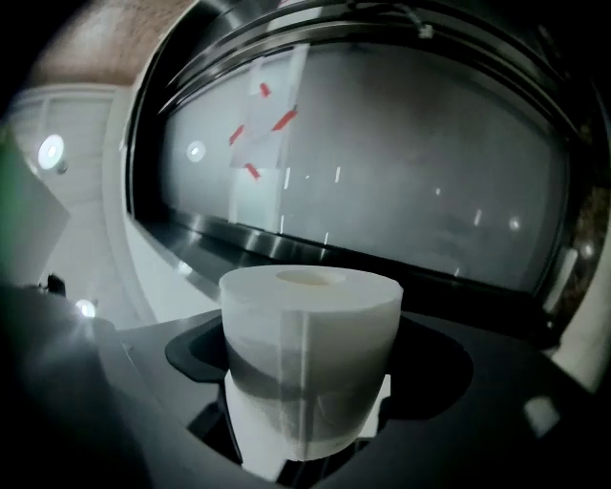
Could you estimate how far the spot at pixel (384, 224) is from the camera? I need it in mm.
363 millimetres

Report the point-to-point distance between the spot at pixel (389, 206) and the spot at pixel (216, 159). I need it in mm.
682 millimetres

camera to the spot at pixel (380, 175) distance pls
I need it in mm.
334 millimetres

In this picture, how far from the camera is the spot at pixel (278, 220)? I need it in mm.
477 millimetres

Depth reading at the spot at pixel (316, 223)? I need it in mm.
434 millimetres

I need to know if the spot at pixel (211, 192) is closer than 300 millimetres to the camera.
no

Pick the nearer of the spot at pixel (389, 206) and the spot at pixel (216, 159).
the spot at pixel (389, 206)

